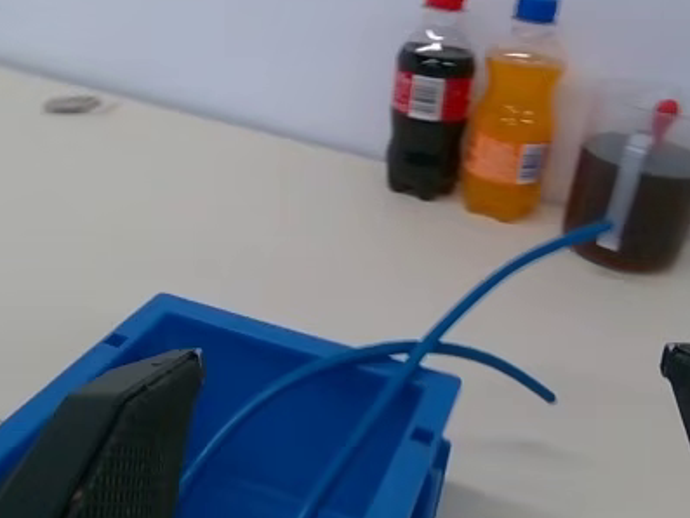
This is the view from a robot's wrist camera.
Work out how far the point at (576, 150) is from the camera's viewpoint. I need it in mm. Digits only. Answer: 572
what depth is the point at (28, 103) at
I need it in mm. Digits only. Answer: 722
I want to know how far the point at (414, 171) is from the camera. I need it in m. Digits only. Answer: 0.570
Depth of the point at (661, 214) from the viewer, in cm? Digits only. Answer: 47.4
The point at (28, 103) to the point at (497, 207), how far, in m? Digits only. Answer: 0.493
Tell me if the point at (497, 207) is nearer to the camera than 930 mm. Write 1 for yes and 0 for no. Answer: 1
